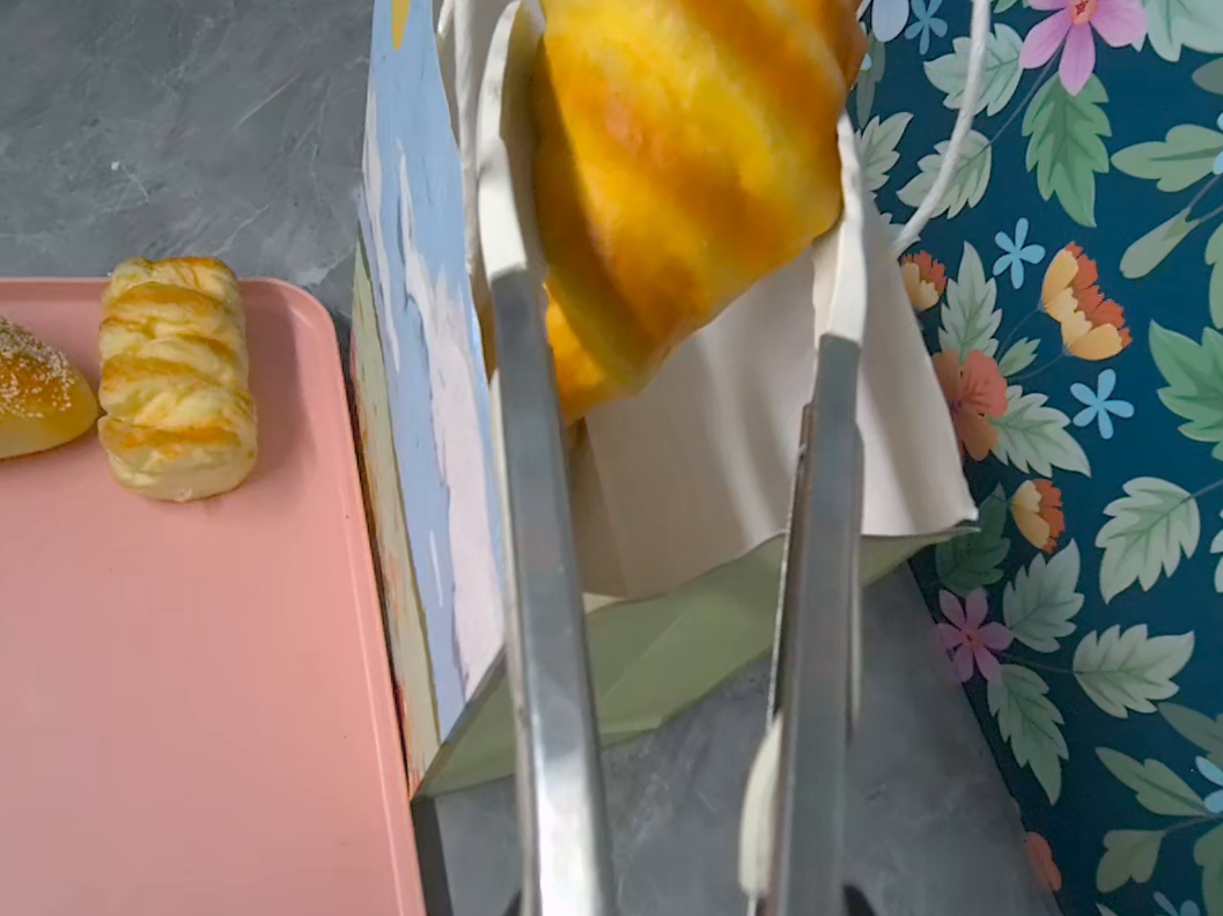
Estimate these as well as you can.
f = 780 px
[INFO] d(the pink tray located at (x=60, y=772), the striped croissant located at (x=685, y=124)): 35.1 centimeters
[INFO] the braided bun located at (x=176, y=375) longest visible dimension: 11.2 centimeters
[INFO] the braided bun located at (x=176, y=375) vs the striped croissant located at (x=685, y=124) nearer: the striped croissant
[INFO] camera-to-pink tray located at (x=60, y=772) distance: 30.8 centimeters
